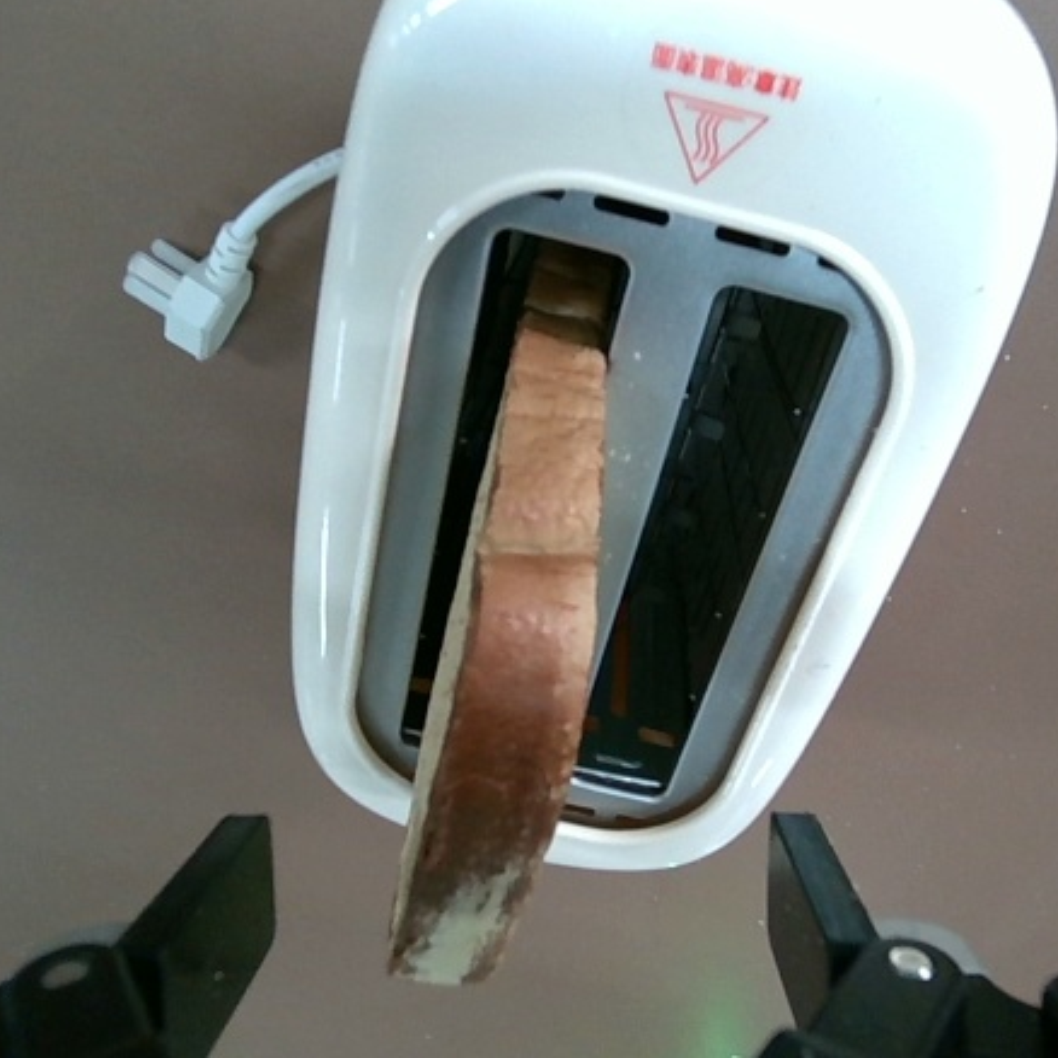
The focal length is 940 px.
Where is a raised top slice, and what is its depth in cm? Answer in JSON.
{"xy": [510, 675], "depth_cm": 12.9}
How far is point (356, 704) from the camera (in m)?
0.222
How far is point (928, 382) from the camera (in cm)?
17.3
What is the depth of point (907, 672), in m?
0.409
